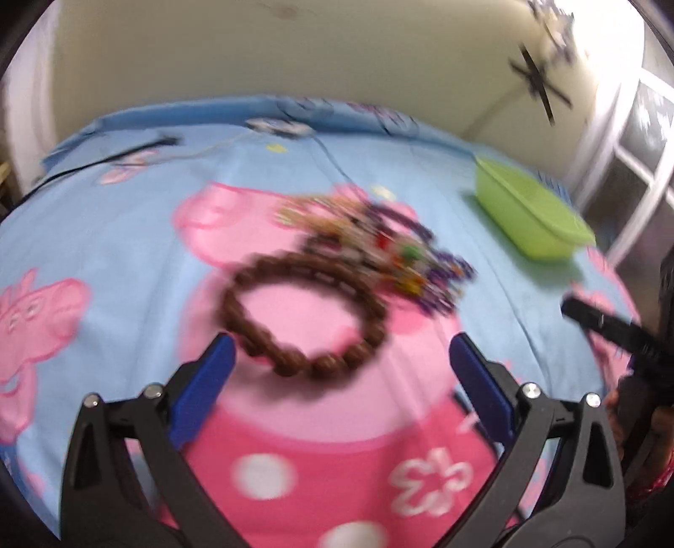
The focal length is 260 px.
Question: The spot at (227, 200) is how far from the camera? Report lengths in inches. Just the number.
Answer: 8.1

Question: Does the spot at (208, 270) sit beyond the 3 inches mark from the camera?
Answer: yes

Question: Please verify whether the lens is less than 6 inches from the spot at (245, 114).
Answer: no

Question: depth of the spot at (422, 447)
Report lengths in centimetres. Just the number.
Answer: 10.3

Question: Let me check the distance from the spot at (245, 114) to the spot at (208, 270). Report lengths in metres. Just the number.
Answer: 0.320

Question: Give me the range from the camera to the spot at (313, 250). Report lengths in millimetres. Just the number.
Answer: 178

